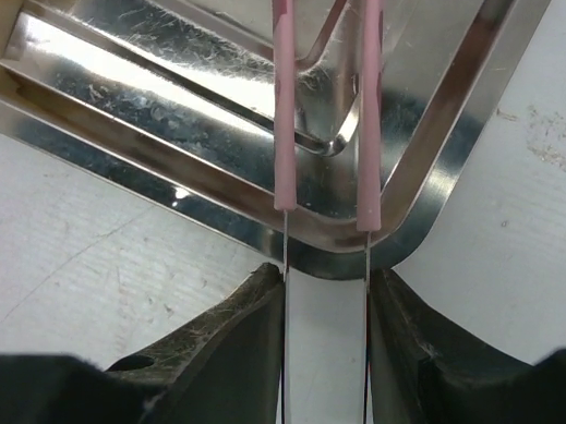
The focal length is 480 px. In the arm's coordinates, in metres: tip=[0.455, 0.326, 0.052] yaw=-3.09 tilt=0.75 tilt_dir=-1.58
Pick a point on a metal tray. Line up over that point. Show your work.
Metal tray: pixel (128, 85)
Spot straight below the gripper: (321, 256)
Offset right in the image ≈ -0.070 m
Offset up in the image ≈ 0.063 m
Image right, in the arm's axes = (cos(yaw), sin(yaw)) = (cos(-3.09), sin(-3.09)) = (-0.999, -0.052)
Image up, in the arm's axes = (-sin(yaw), cos(yaw)) = (0.052, -0.999)
Move = offset right * image right + offset up * image up = -0.070 * (-0.999, -0.052) + 0.063 * (0.052, -0.999) = (0.073, -0.059) m
New position = tip + move = (0.455, 0.326) + (0.073, -0.059) = (0.528, 0.267) m
Length of the move = sqrt(0.073^2 + (-0.059)^2) = 0.094 m
Already lined up (within 0.02 m)? 0.094 >= 0.02, so no
